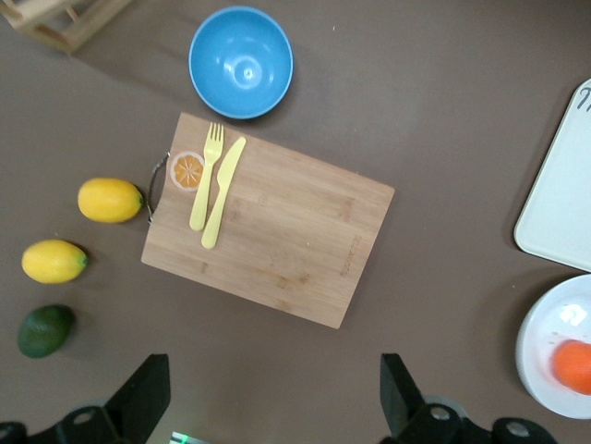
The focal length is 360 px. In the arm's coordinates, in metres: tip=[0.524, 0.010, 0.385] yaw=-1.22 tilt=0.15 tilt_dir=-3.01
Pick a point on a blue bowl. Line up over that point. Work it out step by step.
Blue bowl: at (241, 57)
Going straight down, the gripper lands at: (299, 209)
Gap right in the image ≈ -0.077 m
Gap up in the image ≈ 0.211 m
Image right, in the arm's axes = (cos(yaw), sin(yaw)) = (cos(-1.22), sin(-1.22)) = (0.344, -0.939)
Image up, in the arm's axes = (-sin(yaw), cos(yaw)) = (0.939, 0.344)
Move = gap right × image right + gap up × image up = -0.077 × (0.344, -0.939) + 0.211 × (0.939, 0.344) = (0.172, 0.145) m
Target = tip + move = (0.524, 0.010) + (0.172, 0.145) = (0.696, 0.155) m
Distance to move = √(0.172² + 0.145²) = 0.225 m
Lined up before the move (within 0.02 m)? 0.225 ≥ 0.02, so no
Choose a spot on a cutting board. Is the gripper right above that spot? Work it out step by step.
Cutting board: at (302, 219)
Going straight down, the gripper lands at: (299, 209)
Gap right in the image ≈ 0.004 m
Gap up in the image ≈ -0.016 m
Image right, in the arm's axes = (cos(yaw), sin(yaw)) = (cos(-1.22), sin(-1.22)) = (0.344, -0.939)
Image up, in the arm's axes = (-sin(yaw), cos(yaw)) = (0.939, 0.344)
Move = gap right × image right + gap up × image up = 0.004 × (0.344, -0.939) + (-0.016) × (0.939, 0.344) = (-0.014, -0.009) m
Target = tip + move = (0.524, 0.010) + (-0.014, -0.009) = (0.510, 0.001) m
Distance to move = √((-0.014)² + (-0.009)²) = 0.017 m
Lined up (within 0.02 m)? 0.017 < 0.02, so yes
